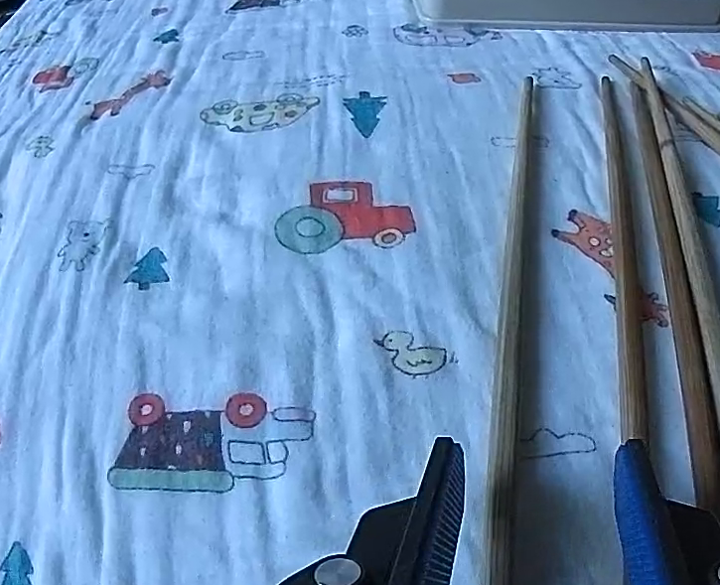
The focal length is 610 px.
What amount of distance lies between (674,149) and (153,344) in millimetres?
198

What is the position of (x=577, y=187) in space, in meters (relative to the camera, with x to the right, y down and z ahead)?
(0.078, -0.039, 0.210)

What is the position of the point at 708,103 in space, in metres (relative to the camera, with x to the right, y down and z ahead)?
(0.160, -0.092, 0.246)

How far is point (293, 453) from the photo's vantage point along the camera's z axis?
0.495ft

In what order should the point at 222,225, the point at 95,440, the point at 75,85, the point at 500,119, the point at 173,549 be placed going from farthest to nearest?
the point at 75,85 → the point at 500,119 → the point at 222,225 → the point at 95,440 → the point at 173,549

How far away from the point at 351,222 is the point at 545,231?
65mm

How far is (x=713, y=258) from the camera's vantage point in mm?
182

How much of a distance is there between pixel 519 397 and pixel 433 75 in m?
0.168

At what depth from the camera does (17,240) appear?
0.702 feet

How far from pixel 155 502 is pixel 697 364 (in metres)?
0.152

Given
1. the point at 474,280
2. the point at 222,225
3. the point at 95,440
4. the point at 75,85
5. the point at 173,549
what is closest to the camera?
the point at 173,549

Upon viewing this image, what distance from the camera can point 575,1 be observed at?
0.295m

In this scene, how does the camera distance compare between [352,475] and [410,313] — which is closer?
[352,475]

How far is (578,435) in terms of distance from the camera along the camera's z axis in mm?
147

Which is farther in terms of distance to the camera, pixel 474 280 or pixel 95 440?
pixel 474 280

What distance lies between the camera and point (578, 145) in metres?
0.226

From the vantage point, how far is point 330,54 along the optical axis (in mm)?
287

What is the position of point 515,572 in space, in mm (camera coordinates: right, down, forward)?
(32, 64, 126)

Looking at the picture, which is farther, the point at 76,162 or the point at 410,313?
the point at 76,162

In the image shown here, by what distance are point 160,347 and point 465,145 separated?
0.134m

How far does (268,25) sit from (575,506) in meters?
0.291

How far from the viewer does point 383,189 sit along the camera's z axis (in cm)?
21.4

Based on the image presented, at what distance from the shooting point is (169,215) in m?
0.215
